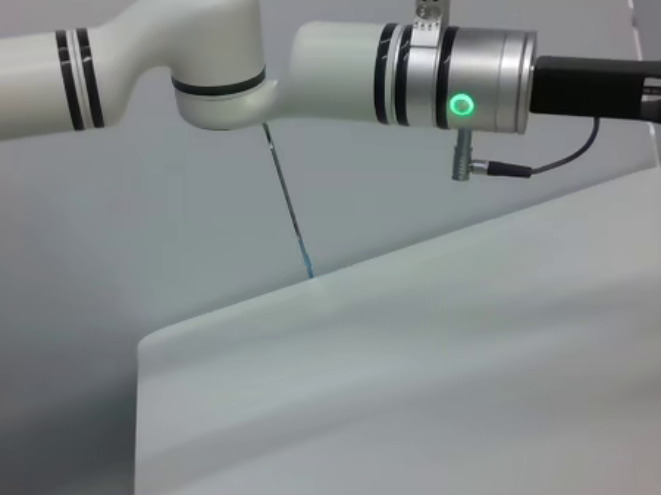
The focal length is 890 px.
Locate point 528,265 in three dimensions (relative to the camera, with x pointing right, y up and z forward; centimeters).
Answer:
(18.2, -1.6, 82.2)

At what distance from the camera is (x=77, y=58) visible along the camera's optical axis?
51.1cm

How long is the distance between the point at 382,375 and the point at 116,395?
1.204 ft

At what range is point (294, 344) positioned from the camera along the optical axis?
0.791 metres

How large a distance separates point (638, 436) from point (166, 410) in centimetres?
37.7

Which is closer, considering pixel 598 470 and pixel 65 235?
pixel 598 470

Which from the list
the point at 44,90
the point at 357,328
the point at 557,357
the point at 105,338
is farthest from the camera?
the point at 105,338

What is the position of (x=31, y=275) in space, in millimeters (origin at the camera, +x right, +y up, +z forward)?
(-297, -28, 884)

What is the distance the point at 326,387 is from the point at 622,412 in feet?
0.754

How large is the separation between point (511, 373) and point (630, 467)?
144 millimetres

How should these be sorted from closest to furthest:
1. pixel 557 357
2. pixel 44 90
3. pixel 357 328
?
pixel 44 90 < pixel 557 357 < pixel 357 328

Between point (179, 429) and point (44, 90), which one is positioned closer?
point (44, 90)

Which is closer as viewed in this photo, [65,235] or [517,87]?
[517,87]

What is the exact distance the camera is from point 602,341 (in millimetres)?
648

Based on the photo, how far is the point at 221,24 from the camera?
522 mm

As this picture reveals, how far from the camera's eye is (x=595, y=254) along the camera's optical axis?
802 mm

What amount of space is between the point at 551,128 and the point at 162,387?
1.637 feet

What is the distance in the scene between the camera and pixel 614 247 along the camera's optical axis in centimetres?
80.9

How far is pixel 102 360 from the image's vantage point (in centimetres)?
92.4

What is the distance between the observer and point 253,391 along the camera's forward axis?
2.377 feet

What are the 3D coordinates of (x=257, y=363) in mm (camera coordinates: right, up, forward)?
(-63, -101, 773)

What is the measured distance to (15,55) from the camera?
50.7 centimetres

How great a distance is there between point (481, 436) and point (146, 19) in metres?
0.330
